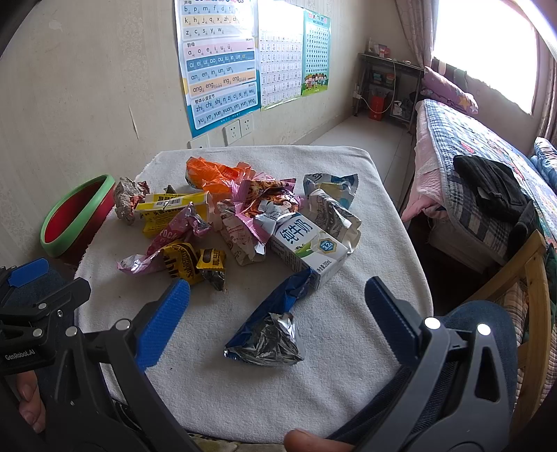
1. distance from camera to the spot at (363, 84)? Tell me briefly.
182.7 centimeters or so.
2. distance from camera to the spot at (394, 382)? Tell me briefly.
14.7 centimeters or so.
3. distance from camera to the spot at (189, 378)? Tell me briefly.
16.2 centimeters or so.
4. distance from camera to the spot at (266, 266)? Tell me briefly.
26.5 centimeters or so.
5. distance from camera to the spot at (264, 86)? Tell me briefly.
85.2 centimeters or so.
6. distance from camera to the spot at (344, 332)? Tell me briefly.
20.1 centimeters or so.
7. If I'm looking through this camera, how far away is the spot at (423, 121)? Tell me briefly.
Approximately 87.0 centimeters.
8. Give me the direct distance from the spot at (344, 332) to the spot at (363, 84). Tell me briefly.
~240.7 centimeters
